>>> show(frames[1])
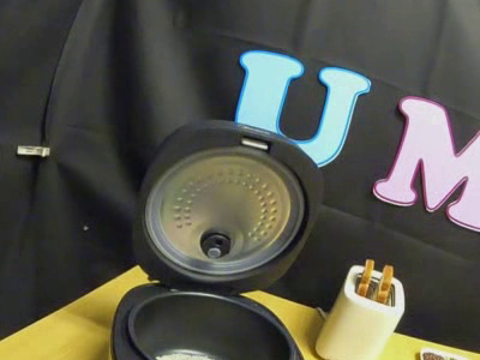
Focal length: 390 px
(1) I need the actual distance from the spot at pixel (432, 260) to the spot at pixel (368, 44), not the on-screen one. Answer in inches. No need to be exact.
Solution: Approx. 25 inches.
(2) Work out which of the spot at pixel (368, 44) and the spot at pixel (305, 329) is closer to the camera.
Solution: The spot at pixel (305, 329).
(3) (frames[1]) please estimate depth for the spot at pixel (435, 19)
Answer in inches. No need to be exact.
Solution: Approx. 34 inches.
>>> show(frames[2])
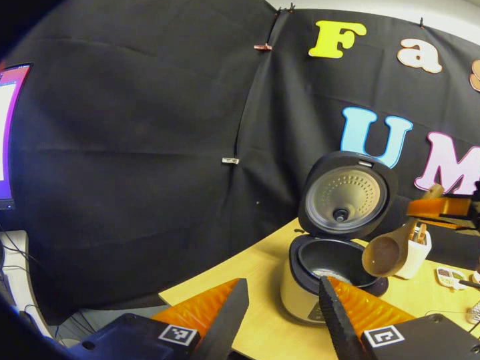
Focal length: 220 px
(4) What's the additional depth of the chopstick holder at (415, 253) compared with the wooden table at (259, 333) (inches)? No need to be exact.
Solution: Approx. 6 inches.
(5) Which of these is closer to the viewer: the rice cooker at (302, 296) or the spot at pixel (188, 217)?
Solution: The rice cooker at (302, 296).
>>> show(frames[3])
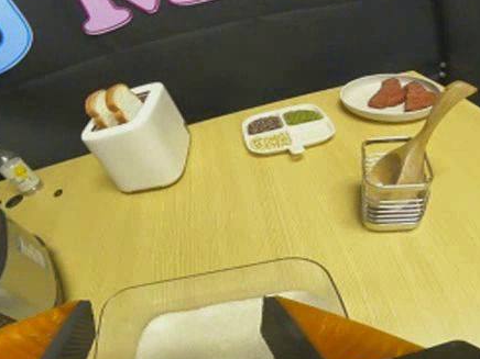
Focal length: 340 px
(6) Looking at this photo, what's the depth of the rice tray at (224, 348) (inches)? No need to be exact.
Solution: Approx. 11 inches.
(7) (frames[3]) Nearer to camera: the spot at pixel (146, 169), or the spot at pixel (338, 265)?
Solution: The spot at pixel (338, 265).
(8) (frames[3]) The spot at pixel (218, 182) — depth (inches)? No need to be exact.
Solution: Approx. 21 inches.
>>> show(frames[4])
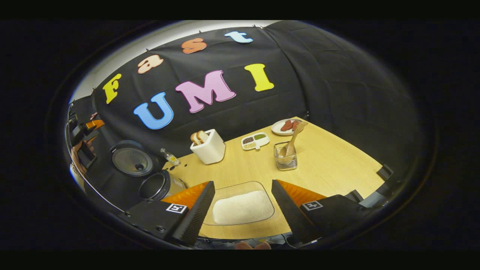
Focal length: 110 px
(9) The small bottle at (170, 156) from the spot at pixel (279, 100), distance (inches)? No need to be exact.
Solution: Approx. 37 inches.
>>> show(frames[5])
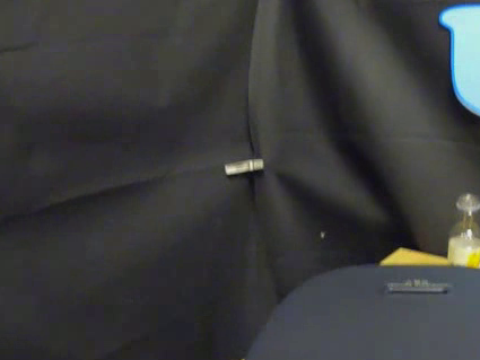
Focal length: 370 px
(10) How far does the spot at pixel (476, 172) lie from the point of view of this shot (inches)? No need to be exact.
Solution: Approx. 25 inches.
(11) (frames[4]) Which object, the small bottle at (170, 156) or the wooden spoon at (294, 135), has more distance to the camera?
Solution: The small bottle.
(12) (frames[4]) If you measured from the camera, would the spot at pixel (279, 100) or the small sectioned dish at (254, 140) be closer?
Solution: The small sectioned dish at (254, 140).
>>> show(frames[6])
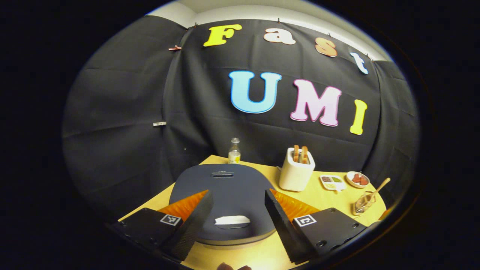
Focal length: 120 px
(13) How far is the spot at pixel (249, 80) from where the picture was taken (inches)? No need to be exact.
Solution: Approx. 27 inches.
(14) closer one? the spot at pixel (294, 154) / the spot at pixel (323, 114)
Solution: The spot at pixel (294, 154).
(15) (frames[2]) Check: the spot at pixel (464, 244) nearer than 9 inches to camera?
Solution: No.
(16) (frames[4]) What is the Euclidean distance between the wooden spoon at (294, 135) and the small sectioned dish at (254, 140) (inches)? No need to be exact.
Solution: Approx. 12 inches.
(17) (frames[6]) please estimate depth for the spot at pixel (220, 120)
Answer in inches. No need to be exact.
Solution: Approx. 31 inches.
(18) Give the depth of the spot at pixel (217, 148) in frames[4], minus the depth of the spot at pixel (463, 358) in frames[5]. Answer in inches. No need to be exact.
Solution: 18 inches.
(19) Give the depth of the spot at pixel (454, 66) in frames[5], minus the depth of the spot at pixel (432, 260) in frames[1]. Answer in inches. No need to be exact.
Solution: -10 inches.
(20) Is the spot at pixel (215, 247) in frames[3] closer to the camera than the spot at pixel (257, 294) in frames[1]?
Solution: Yes.
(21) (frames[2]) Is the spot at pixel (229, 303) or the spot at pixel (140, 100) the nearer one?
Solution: The spot at pixel (229, 303).
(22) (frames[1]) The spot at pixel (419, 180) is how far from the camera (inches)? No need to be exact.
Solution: Approx. 35 inches.
